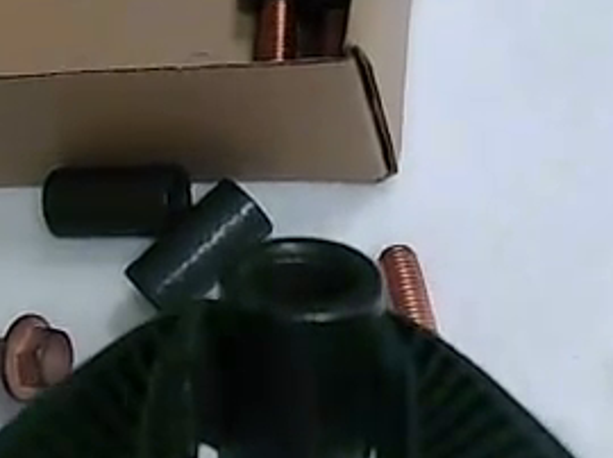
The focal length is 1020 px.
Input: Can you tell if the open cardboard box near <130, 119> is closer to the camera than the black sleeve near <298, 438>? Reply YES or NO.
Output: NO
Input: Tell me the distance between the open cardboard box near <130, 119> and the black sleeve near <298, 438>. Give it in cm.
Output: 13.6 cm
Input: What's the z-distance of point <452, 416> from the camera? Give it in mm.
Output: 114 mm
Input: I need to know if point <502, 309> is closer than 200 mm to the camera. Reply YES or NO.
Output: NO
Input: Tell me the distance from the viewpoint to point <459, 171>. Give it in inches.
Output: 10.1 in
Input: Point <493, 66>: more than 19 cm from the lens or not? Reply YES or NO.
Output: YES
